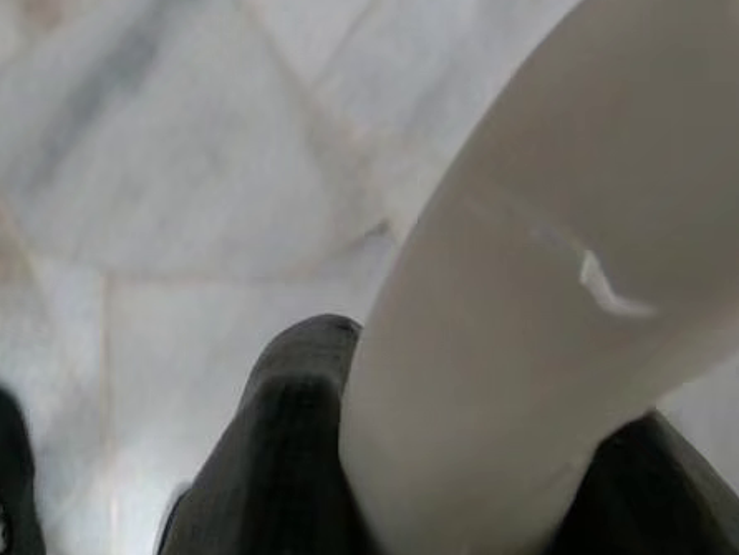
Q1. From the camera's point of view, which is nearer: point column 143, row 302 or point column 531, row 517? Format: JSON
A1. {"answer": "point column 531, row 517"}

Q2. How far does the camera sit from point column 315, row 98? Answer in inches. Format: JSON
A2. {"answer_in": 26.5}

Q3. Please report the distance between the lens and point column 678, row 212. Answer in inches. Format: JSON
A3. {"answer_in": 2.9}

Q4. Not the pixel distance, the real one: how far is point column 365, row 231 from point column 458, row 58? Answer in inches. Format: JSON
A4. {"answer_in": 7.8}

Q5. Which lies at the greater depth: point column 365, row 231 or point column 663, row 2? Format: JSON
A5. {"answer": "point column 365, row 231"}

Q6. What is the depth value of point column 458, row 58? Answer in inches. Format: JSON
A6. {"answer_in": 27.1}

